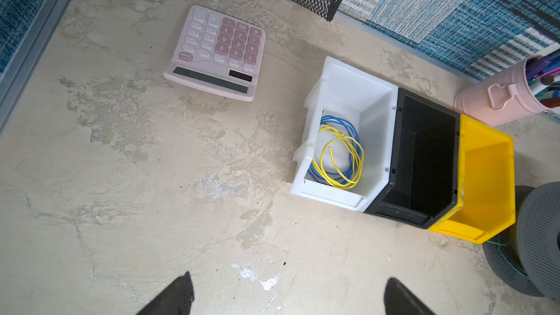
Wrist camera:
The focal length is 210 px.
Operator: Which sideways direction, right or left, would bring the gripper nearer to the pink calculator as the camera sees it?
Robot: Left
Operator: If the camera swivels sideways, in which direction, left or right, does the black plastic bin at (x=394, y=158) get centred before it is lost?
Robot: Right
Operator: If this photo were printed mirror-reversed across a two-page spread, which page would the black plastic bin at (x=394, y=158) be on, right or left?
Robot: Left
